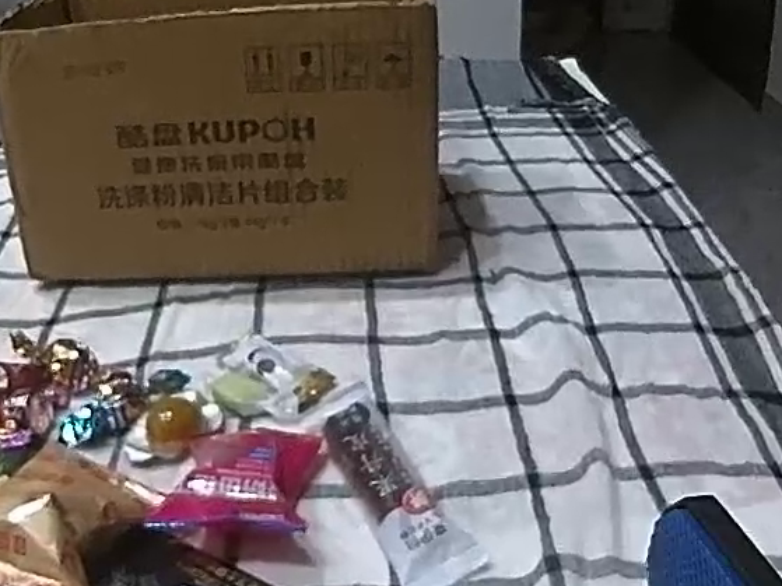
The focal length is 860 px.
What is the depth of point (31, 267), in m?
0.483
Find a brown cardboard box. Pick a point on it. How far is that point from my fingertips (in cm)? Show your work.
Where the fingertips would meet: pixel (304, 481), depth: about 12.9 cm
Brown cardboard box: pixel (209, 122), depth: about 43.5 cm
Ahead = object depth - fingertip depth = 43.5 - 12.9 = 30.6 cm
Right of the fingertips: about -4.6 cm
Down from the fingertips: about -9.8 cm
Total distance = sqrt(ahead^2 + right^2 + down^2) = sqrt(30.6^2 + (-4.6)^2 + (-9.8)^2) = 32.5 cm
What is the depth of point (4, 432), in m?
0.355
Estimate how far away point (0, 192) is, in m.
0.621
